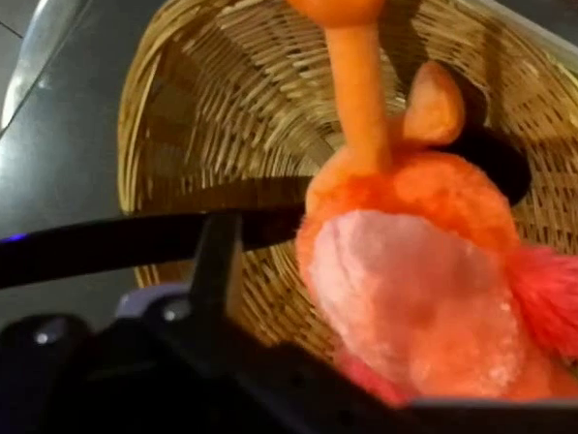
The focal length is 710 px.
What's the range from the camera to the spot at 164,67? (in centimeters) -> 24cm
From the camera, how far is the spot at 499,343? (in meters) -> 0.22m
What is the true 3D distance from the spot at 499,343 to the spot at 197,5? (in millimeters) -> 144mm
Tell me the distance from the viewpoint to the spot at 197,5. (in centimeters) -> 23cm
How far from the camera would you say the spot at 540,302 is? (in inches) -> 9in
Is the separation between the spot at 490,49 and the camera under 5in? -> No
